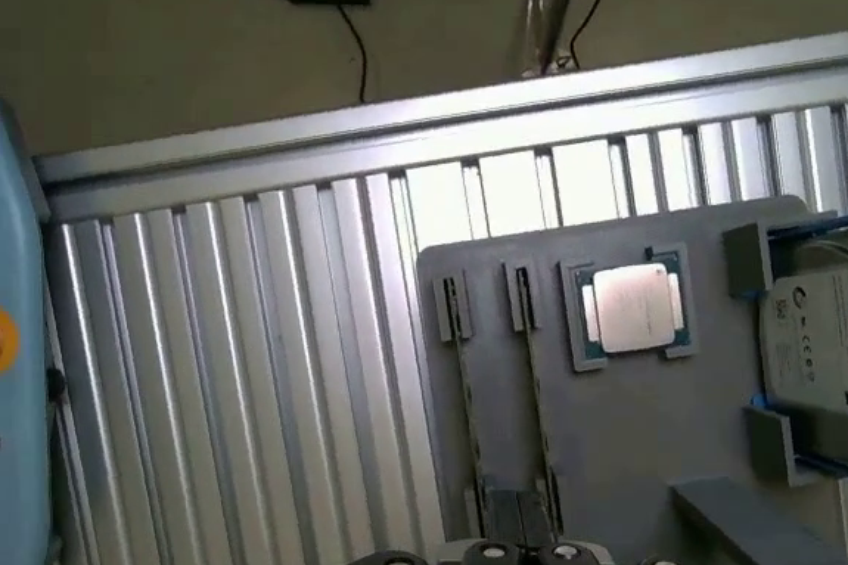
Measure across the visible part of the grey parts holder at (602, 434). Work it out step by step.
True span ~ 17.5 cm
Edges: (432, 403), (758, 377)
Span in the image = sqrt((758 - 432)**2 + (403 - 377)**2) = 327 px
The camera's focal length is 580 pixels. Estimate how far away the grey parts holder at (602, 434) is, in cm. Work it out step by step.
Distance = focal length * true span / span in the image = 580 * 17.5 / 327 = 31.0 cm
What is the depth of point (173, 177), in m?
0.318
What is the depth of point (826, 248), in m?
0.239
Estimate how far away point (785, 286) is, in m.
0.271
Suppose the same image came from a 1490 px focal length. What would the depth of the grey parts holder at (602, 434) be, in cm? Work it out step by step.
Distance = focal length * true span / span in the image = 1490 * 17.5 / 327 = 79.7 cm
